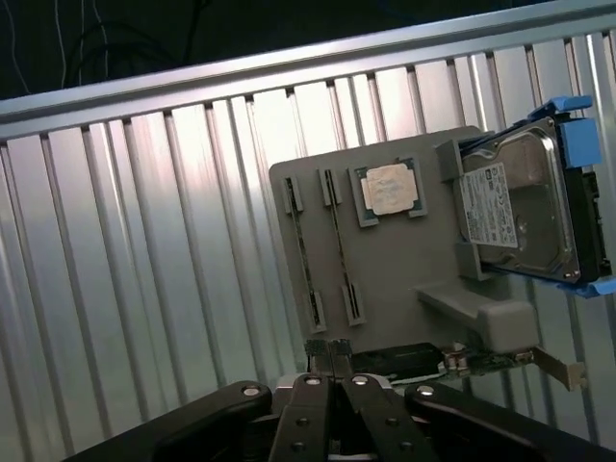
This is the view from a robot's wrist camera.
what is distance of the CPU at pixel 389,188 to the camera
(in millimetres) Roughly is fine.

347 mm

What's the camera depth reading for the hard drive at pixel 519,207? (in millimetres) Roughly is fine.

257 mm

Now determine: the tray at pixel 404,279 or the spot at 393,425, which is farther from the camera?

the tray at pixel 404,279

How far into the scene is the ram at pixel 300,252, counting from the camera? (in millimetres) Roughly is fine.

353 mm

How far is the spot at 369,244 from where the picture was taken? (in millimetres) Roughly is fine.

360 mm

